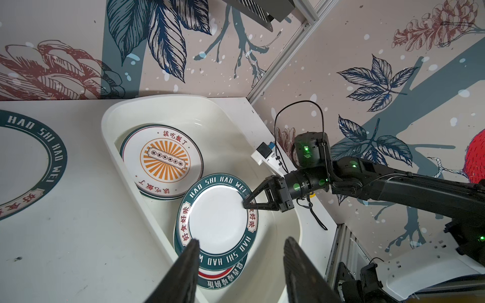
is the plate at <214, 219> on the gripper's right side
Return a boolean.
false

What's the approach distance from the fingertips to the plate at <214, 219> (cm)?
Close to 20.4 cm.

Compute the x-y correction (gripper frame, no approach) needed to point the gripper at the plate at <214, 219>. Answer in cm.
Move the gripper 5.8 cm to the left and 21.0 cm down.

